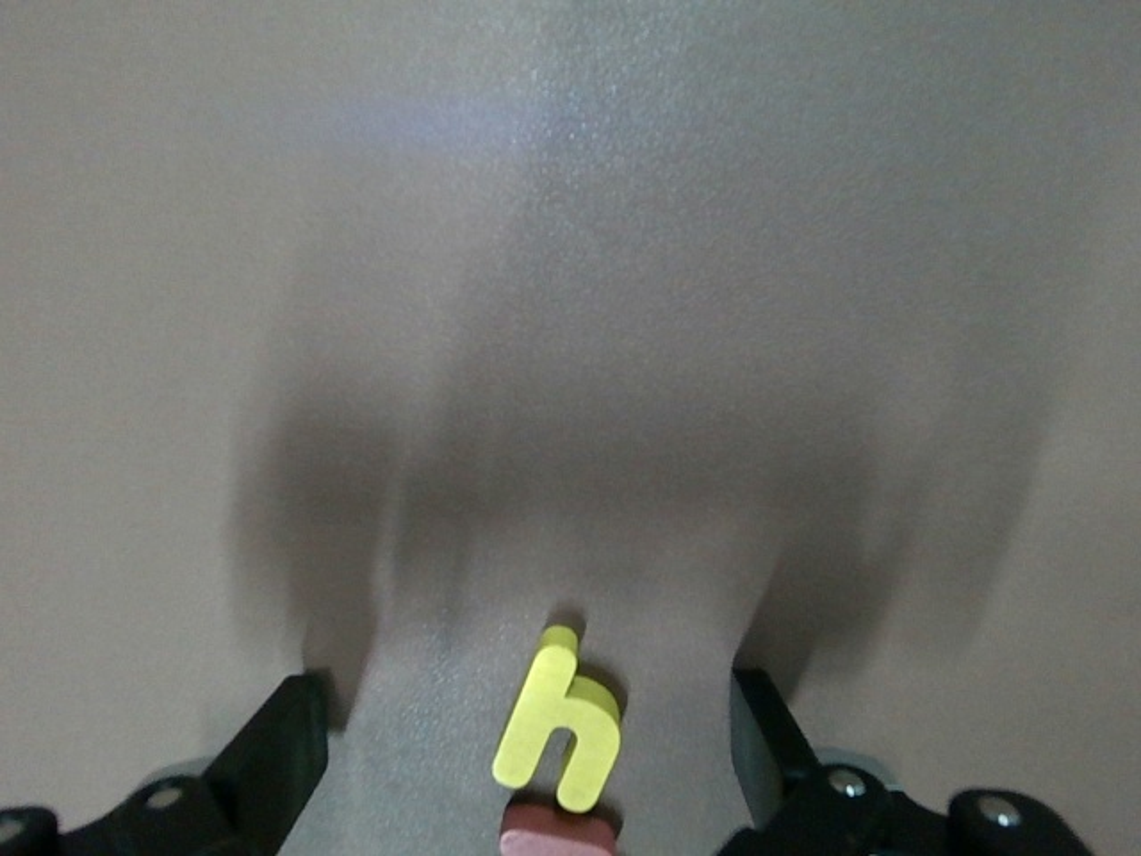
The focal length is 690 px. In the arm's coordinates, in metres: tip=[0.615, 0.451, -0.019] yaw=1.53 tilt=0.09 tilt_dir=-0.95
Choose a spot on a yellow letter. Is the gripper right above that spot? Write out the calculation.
Yellow letter: pixel (557, 699)
Where the gripper would land: (528, 681)
Gap right in the image ≈ 0.009 m
Gap up in the image ≈ 0.009 m (measured in the arm's xy plane; from this camera angle, the point appears below the landing spot)
Image right, in the arm's axes = (cos(yaw), sin(yaw)) = (cos(1.53), sin(1.53)) = (0.041, 0.999)
Image up, in the arm's axes = (-sin(yaw), cos(yaw)) = (-0.999, 0.041)
Move = gap right × image right + gap up × image up = 0.009 × (0.041, 0.999) + 0.009 × (-0.999, 0.041) = (-0.009, 0.009) m
Target = tip + move = (0.615, 0.451) + (-0.009, 0.009) = (0.606, 0.460) m
Length of the move = √((-0.009)² + 0.009²) = 0.013 m
Lined up (within 0.02 m)? 0.013 < 0.02, so yes
